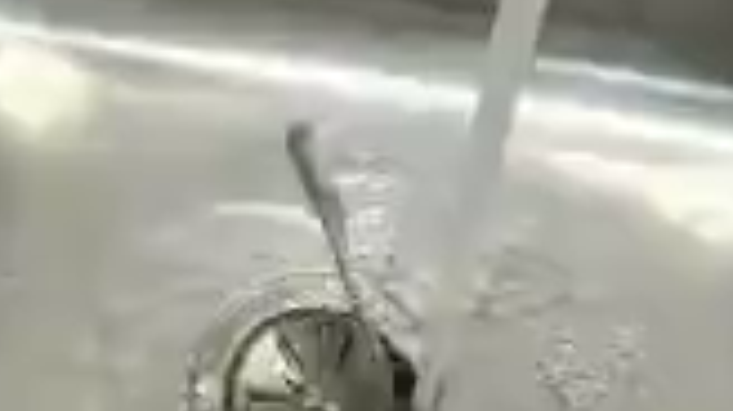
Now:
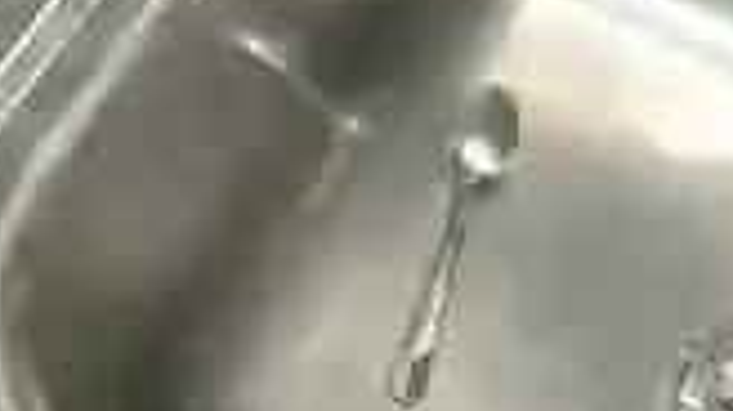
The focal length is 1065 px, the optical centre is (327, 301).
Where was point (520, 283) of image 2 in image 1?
[8, 353]
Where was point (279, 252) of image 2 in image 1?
out of view
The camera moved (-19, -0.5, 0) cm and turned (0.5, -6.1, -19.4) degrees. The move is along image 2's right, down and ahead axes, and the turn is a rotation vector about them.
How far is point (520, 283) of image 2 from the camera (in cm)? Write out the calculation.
Same point in image 1: (8, 353)
Lens distortion: small
With the camera's turn undone = (8, 353) rotated by (-0.5, 6.1, 19.4) degrees = (125, 273)
Parallax in x = 125 − 520 = -395 px
Pixels from centre = 125 − 327 = -202 px
Depth = (focal length × move right − pixels from centre × move ahead) ÷ parallax = (1065 × (-19) − (-202) × 0) ÷ (-395) = (-20235 − 0) ÷ (-395) = -20235 ÷ (-395) = 51.2 cm
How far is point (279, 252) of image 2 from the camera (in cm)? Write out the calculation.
Same point in image 1: out of view, so can't triangulate
Depth ≈ 48.7 cm
